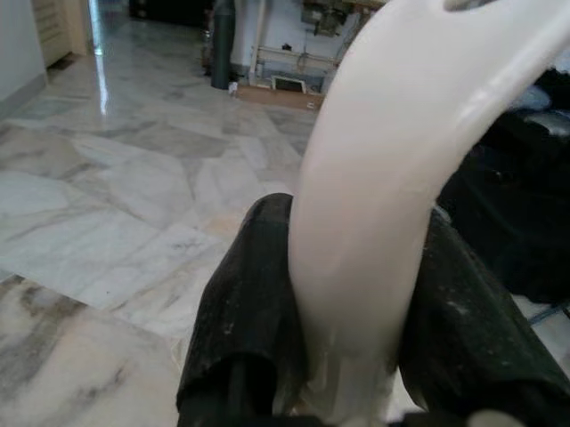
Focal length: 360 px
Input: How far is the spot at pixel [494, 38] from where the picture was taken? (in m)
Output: 0.064 meters
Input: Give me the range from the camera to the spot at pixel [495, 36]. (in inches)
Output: 2.5 inches
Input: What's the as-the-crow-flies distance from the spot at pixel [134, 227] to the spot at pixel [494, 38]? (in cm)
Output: 121.2 centimeters
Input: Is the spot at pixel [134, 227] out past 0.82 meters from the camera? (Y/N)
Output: Y
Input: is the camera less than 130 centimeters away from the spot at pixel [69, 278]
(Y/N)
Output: Y
